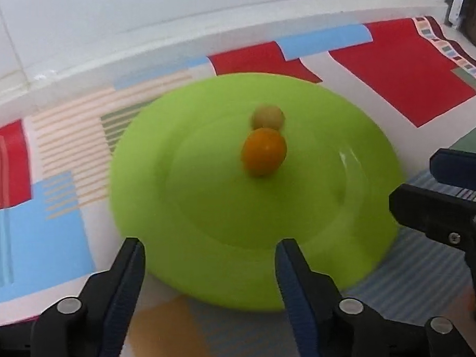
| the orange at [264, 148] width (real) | 3.1 cm |
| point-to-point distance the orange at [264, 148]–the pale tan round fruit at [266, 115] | 4.7 cm |
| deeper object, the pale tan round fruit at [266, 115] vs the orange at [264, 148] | the pale tan round fruit |
